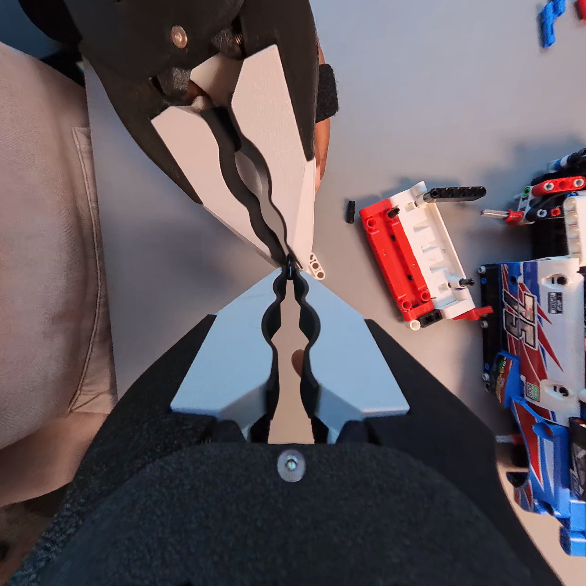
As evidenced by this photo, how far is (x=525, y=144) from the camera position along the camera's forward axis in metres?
0.172

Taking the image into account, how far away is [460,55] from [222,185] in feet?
0.640

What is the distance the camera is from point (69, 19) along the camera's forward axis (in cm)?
19.1

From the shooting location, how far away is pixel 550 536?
19.1 cm

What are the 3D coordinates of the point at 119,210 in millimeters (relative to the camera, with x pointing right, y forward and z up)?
(-149, 211, 71)

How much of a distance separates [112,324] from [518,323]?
315mm

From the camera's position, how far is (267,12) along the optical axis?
3.37 inches

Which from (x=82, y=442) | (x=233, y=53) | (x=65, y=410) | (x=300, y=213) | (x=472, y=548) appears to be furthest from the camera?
(x=82, y=442)

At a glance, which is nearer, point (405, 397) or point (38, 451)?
point (405, 397)

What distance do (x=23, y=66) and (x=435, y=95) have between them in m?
0.304

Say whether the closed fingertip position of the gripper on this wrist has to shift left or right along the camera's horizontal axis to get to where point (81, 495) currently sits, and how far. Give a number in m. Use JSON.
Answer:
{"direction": "left", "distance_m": 0.041}

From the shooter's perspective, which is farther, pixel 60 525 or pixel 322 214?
pixel 322 214

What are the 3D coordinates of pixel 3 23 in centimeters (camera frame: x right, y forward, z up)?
(-27.5, 23.3, 25.5)

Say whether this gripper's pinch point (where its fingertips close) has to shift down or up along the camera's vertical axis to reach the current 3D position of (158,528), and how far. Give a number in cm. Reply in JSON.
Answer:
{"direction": "down", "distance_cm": 5.4}

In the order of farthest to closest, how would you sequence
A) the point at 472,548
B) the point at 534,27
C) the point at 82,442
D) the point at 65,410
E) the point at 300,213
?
the point at 82,442
the point at 65,410
the point at 534,27
the point at 300,213
the point at 472,548

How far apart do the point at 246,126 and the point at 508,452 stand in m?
0.283

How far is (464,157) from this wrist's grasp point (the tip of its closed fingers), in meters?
0.152

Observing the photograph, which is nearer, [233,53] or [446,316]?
[233,53]

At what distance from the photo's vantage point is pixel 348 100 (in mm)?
183

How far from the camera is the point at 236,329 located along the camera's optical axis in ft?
0.293

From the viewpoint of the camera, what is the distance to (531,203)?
158 millimetres

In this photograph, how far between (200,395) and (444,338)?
7.40 inches

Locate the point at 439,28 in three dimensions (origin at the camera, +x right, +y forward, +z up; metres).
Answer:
(0.102, 0.172, 0.185)

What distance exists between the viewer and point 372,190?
7.35 inches

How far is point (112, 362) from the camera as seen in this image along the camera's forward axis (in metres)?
0.234

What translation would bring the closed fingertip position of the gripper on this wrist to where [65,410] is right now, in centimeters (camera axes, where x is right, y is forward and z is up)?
(-19.7, 6.1, -11.7)

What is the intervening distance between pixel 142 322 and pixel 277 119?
0.197 metres
